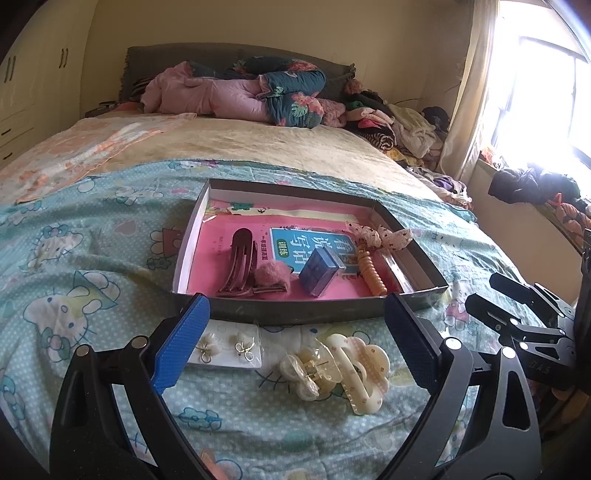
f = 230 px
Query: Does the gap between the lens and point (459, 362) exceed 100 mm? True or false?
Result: false
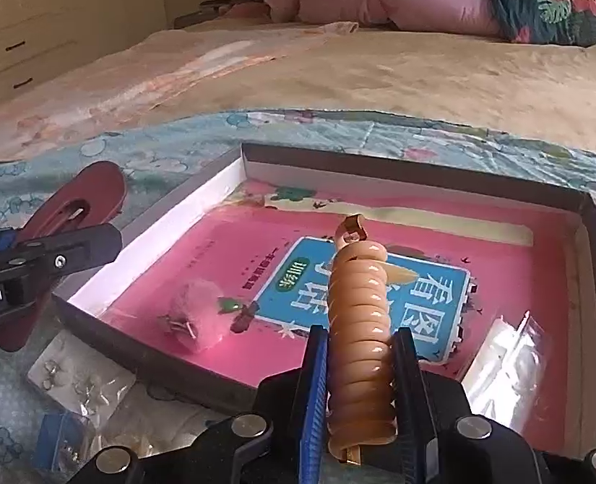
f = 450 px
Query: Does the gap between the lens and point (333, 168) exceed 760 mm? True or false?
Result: false
